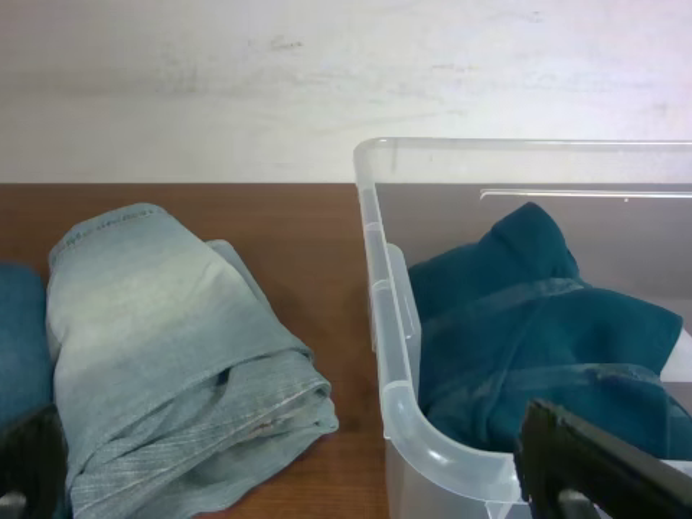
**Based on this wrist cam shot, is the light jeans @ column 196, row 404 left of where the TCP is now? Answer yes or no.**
Yes.

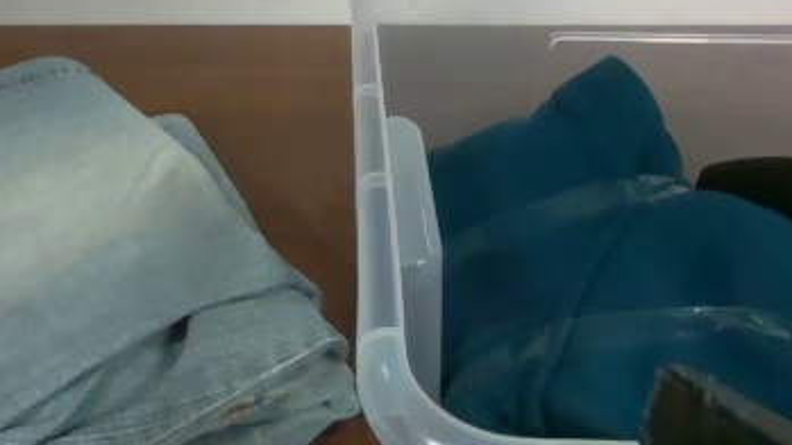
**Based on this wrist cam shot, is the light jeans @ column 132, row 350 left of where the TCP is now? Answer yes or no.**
Yes.

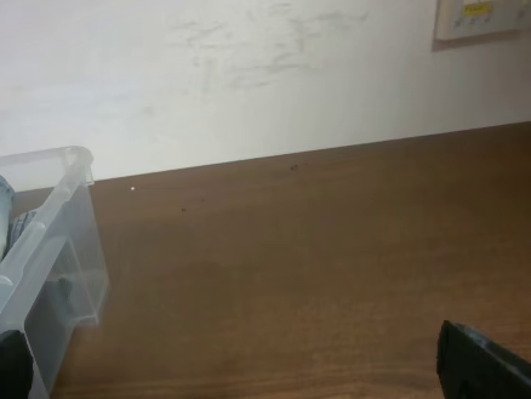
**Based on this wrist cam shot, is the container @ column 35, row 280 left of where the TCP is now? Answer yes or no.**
Yes.

